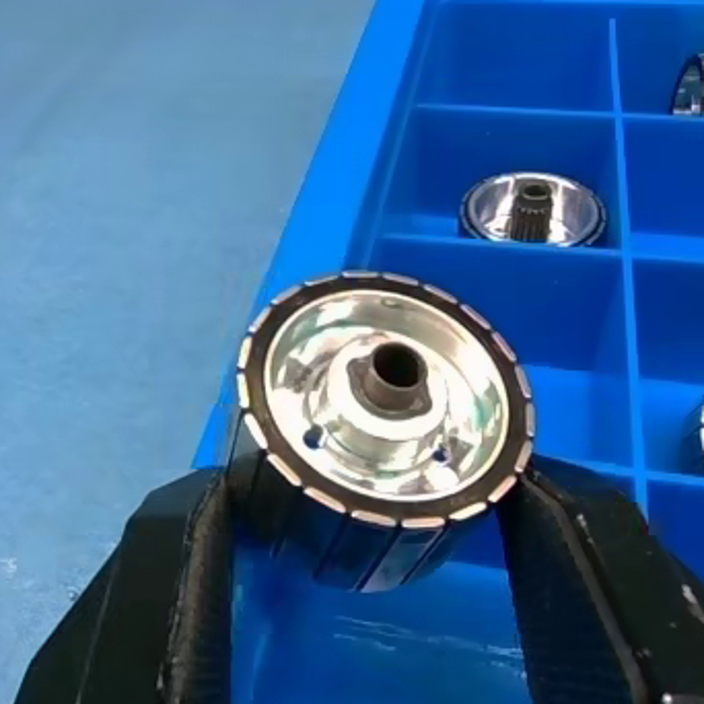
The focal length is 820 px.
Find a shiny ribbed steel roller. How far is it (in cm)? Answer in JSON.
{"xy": [383, 406], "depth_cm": 9.7}
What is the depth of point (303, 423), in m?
0.10
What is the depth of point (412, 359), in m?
0.10
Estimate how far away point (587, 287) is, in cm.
17.1
